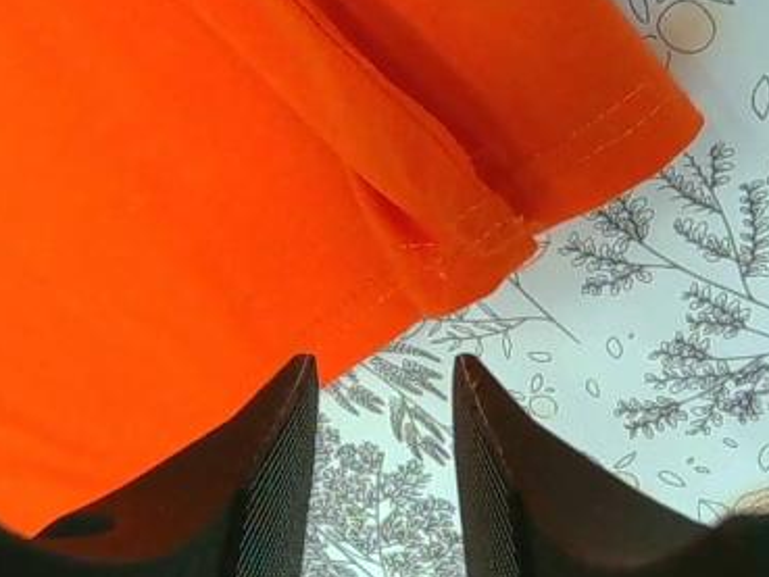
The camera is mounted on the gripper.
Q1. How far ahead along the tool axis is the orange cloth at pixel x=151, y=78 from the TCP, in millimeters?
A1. 95 millimeters from the fingertips.

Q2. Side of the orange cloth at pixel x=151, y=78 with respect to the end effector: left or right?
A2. Going by the photo, left.

